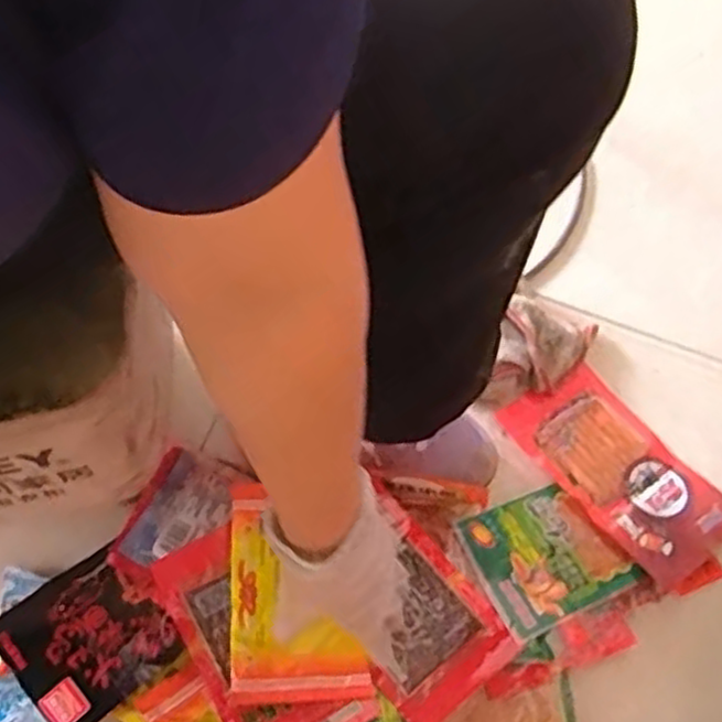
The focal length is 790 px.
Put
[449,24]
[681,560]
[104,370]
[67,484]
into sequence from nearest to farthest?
[449,24] < [104,370] < [67,484] < [681,560]

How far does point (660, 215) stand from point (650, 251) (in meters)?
0.044

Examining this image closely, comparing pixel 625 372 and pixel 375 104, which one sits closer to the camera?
pixel 375 104

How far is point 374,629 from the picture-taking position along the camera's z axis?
51.6 cm

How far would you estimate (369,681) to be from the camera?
0.581 meters

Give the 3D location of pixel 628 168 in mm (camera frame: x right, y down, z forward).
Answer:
(273, -196, 833)

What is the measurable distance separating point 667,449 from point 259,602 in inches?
14.99

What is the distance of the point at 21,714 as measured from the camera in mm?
565

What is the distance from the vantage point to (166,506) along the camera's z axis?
62.3cm

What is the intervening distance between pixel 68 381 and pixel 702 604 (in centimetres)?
54.6

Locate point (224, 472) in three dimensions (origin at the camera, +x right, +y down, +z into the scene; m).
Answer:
(-0.115, 0.094, 0.657)

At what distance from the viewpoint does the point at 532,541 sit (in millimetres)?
647

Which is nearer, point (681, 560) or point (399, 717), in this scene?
point (399, 717)

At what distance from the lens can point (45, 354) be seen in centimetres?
42.9

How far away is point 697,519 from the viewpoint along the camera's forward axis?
25.95 inches

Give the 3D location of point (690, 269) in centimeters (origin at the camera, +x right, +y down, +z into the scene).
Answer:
(32.3, -8.9, 80.1)

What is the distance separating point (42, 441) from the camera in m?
0.434

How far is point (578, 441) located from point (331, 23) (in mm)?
543

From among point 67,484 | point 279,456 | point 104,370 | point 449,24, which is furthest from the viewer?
point 67,484

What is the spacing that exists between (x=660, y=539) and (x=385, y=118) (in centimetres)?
47.9

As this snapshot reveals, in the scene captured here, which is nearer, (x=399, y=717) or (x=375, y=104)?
(x=375, y=104)

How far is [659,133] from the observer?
0.859 meters

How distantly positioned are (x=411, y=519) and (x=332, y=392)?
32.2cm
